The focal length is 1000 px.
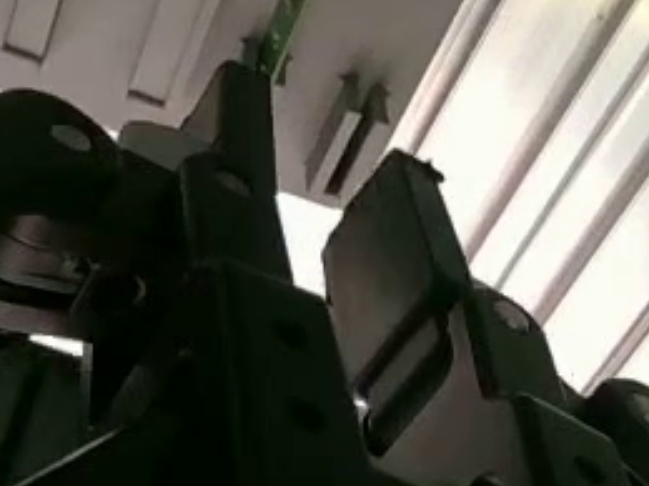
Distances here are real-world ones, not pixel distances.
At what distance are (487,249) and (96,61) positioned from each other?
0.528 feet

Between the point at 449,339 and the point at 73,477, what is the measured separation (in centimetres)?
6.1

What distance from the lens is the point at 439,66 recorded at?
33.8 cm

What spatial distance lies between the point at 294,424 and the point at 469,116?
0.912 feet

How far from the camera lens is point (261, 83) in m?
0.148

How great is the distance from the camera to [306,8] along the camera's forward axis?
12.48 inches

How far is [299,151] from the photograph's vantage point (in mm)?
344

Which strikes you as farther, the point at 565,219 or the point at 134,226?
the point at 565,219

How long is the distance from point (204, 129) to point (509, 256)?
0.259 m

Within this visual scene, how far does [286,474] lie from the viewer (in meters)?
0.077

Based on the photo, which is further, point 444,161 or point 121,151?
point 444,161

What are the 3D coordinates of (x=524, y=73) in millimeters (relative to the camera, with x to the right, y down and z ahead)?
(67, -57, 340)

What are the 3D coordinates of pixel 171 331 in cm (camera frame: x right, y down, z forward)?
(-1.6, 0.9, 10.1)

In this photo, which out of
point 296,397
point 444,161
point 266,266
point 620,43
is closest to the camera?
point 296,397

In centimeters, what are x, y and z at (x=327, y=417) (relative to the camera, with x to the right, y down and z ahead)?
(0.0, 1.5, 8.5)

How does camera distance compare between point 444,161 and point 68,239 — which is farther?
point 444,161

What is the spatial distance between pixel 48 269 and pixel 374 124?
21.5 cm

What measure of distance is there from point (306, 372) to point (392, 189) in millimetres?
66

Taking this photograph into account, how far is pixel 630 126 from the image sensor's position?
0.351m

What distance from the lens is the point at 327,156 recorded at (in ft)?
1.057

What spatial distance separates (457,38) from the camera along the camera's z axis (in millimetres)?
333

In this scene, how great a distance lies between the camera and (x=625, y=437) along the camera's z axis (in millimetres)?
122

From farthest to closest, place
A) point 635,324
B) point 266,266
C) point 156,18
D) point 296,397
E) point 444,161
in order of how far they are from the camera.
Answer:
point 635,324 > point 444,161 > point 156,18 > point 266,266 > point 296,397
